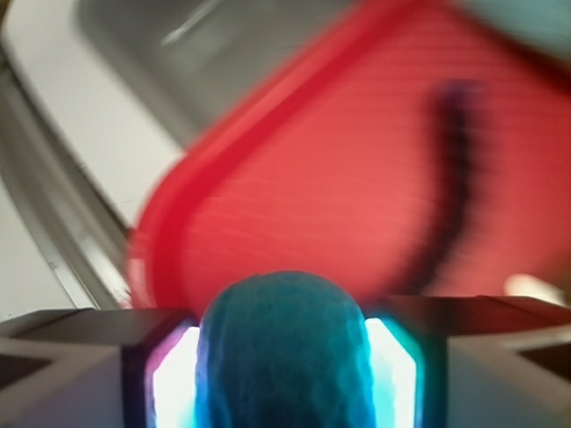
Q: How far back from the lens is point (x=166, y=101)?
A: 14.5 centimeters
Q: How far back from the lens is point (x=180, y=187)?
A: 12.5 centimeters
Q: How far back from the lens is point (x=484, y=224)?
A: 11.6 centimeters
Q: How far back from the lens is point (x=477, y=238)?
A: 11.5 centimeters
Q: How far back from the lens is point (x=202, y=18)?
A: 15.1 centimeters
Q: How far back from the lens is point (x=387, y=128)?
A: 12.5 centimeters
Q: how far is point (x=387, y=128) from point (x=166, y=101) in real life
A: 10.6 centimeters
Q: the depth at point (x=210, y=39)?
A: 14.8 centimeters
